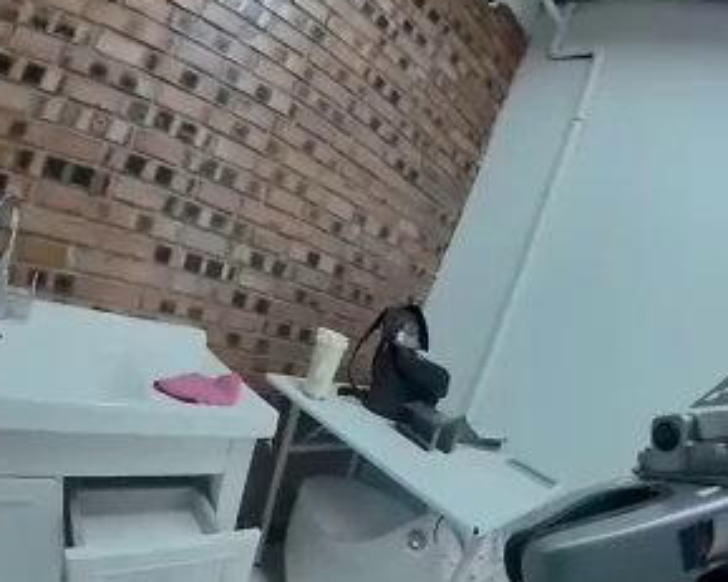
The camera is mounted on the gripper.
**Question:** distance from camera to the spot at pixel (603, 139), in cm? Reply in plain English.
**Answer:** Measured from the camera, the spot at pixel (603, 139) is 169.1 cm away.

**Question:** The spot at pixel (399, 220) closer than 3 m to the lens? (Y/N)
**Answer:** Y

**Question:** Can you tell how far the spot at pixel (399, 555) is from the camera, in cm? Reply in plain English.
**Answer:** The estimated depth of the spot at pixel (399, 555) from the camera is 79.5 cm.

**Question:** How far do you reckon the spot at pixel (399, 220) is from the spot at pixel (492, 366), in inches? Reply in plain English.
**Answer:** Between the spot at pixel (399, 220) and the spot at pixel (492, 366), the distance is 31.6 in.

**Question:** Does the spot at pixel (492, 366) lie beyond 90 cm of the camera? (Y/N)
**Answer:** Y

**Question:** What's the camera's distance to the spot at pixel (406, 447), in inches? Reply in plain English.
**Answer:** The estimated depth of the spot at pixel (406, 447) from the camera is 36.6 in.

